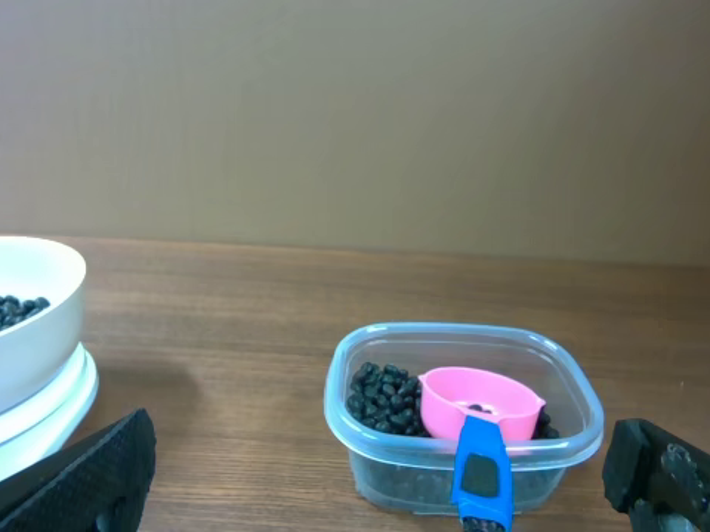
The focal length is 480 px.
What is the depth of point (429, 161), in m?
0.589
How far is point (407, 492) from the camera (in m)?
0.271
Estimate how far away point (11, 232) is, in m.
0.615
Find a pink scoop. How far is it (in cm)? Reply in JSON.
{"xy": [460, 389], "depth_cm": 32.9}
